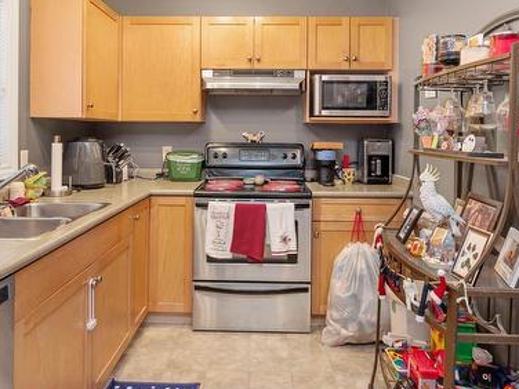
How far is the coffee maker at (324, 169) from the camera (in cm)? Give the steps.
Edges: (325, 149), (325, 185)
Actual size ≈ 26.7 cm
Apparent size = 185 − 149 = 36 px
Focal length ≈ 400 px
Distance = focal length × actual size / apparent size = 400 × 26.7 / 36 = 296.7 cm
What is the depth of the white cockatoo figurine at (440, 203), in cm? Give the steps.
Edges: (426, 165), (461, 234)
Actual size ≈ 30.0 cm
Apparent size = √((461 − 426)² + (234 − 165)²) = 77 px
Distance = focal length × actual size / apparent size = 400 × 30.0 / 77 = 155.8 cm
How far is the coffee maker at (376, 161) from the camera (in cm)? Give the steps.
Edges: (376, 138), (376, 184)
Actual size ≈ 33.8 cm
Apparent size = 184 − 138 = 46 px
Distance = focal length × actual size / apparent size = 400 × 33.8 / 46 = 293.9 cm
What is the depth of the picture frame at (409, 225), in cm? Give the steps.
Edges: (416, 207), (401, 243)
Actual size ≈ 17.8 cm
Apparent size = √((416 − 401)² + (243 − 207)²) = 39 px
Distance = focal length × actual size / apparent size = 400 × 17.8 / 39 = 182.6 cm
